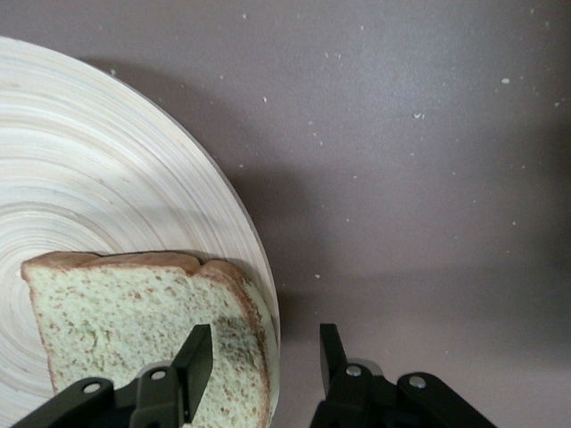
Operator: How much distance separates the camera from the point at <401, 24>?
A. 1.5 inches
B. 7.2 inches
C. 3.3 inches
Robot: B
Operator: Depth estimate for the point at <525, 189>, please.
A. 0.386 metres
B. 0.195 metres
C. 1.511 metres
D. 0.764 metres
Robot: B
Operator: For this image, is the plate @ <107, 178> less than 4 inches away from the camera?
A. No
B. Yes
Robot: A
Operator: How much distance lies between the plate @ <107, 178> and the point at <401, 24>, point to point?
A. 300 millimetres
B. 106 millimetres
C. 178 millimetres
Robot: C
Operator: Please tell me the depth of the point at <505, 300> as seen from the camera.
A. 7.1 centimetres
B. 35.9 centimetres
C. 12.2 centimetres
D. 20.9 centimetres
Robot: D
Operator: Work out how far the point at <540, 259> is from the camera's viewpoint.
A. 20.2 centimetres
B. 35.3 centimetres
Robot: A
